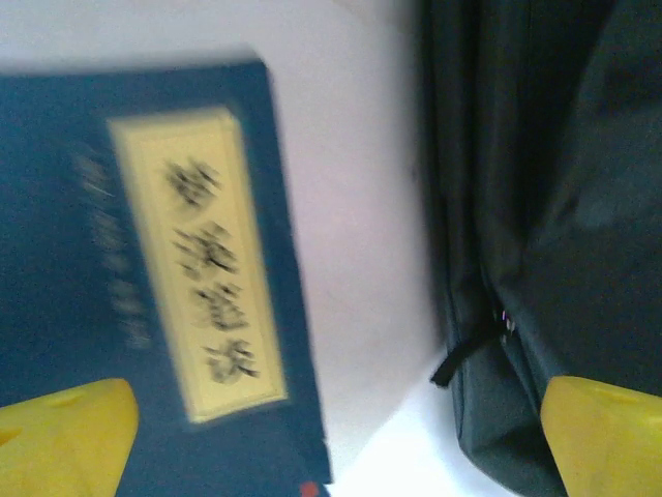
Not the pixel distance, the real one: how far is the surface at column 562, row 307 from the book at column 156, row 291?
16.3 centimeters.
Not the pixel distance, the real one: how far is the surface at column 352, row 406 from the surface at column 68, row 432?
12.8 centimeters.
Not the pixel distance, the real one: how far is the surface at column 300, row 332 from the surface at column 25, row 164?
9.3 centimeters.
